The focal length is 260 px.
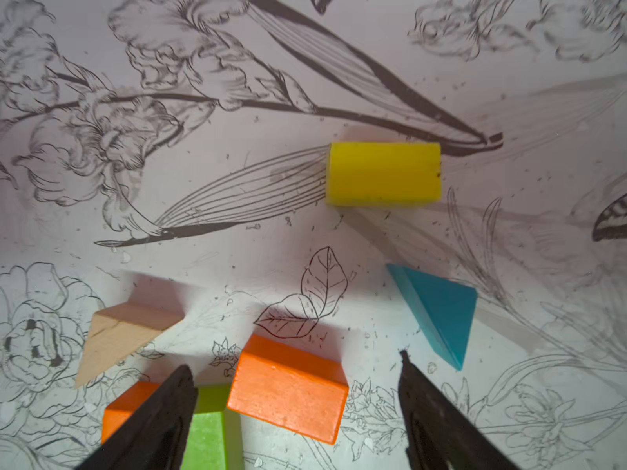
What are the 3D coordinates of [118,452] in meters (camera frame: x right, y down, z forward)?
(-0.045, 0.047, 0.058)

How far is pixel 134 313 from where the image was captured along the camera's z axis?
152mm

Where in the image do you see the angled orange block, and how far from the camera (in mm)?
(287,397), 140 mm

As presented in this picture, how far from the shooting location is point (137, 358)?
166mm

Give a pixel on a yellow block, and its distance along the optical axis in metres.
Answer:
(385, 174), 0.148 metres

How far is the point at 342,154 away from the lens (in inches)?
5.82

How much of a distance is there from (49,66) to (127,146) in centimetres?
8.2

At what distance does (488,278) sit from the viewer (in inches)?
6.99

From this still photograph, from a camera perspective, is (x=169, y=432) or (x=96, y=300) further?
(x=96, y=300)

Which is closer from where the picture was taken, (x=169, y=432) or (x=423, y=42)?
(x=169, y=432)

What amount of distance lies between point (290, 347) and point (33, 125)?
0.749ft

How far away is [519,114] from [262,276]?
0.195 metres

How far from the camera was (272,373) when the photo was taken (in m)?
0.140

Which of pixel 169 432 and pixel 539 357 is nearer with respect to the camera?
pixel 169 432

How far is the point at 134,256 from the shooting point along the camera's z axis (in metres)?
0.168

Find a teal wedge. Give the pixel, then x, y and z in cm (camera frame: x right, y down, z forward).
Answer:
(438, 311), at (6.5, 3.7, 14.6)

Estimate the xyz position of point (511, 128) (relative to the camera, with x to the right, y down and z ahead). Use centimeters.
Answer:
(12.8, -6.5, 18.3)

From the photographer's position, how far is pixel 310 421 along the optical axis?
0.140m

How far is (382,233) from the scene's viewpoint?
6.94 inches

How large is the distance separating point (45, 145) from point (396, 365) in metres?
0.274
